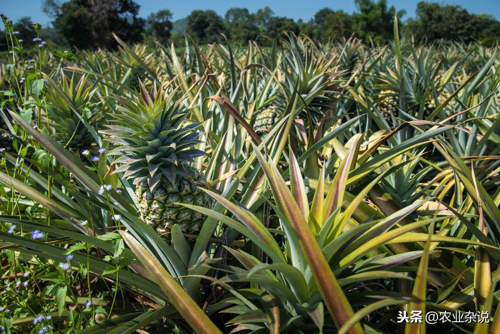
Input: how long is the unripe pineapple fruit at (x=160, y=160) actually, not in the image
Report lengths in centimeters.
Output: Probably 30.0 cm.
